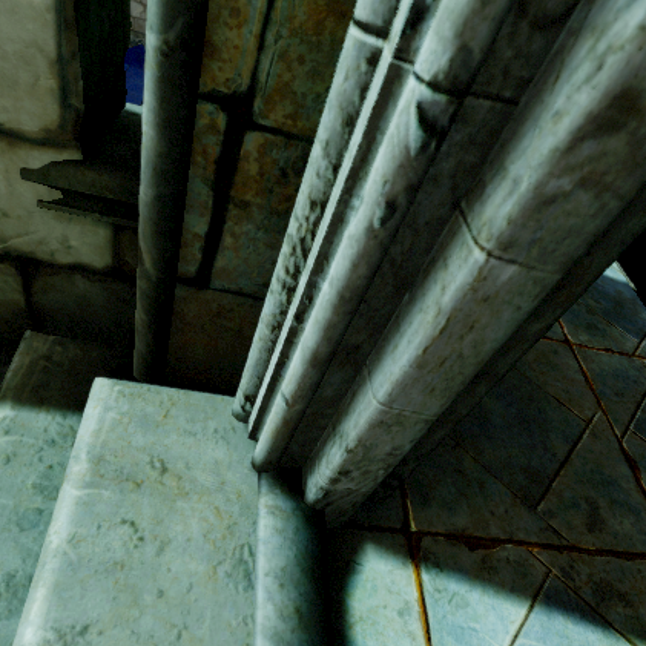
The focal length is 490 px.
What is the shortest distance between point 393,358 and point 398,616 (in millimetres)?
745

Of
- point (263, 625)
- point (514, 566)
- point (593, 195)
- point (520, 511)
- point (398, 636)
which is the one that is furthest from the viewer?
point (520, 511)

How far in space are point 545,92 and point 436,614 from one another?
116 cm

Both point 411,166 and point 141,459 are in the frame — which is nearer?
point 411,166

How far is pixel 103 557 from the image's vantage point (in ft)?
3.14

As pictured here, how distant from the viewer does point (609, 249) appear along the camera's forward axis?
0.79 metres

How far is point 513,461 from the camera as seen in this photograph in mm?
1659

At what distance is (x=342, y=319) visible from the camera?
85 cm

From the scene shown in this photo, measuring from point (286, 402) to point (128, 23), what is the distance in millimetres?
1340

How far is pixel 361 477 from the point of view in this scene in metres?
1.08

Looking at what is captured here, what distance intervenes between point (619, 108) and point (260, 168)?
71 cm

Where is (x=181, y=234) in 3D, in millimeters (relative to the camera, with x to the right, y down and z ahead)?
(-344, -209, 1193)

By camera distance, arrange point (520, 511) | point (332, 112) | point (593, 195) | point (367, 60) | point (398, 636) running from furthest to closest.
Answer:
point (520, 511) → point (398, 636) → point (332, 112) → point (367, 60) → point (593, 195)

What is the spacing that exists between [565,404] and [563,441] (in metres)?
0.20

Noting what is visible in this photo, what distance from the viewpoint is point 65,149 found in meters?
1.28

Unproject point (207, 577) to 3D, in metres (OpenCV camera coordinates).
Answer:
(-0.25, 0.56, 1.00)

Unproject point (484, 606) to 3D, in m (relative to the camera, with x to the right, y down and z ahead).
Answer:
(0.42, 0.75, 1.26)

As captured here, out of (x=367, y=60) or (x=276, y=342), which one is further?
(x=276, y=342)

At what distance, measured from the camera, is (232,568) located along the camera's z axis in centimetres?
103

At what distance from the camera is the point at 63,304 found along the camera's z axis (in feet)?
5.27

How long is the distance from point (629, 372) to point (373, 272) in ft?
6.38

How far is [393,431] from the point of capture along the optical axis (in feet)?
3.13

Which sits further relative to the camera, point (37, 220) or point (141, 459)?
point (37, 220)
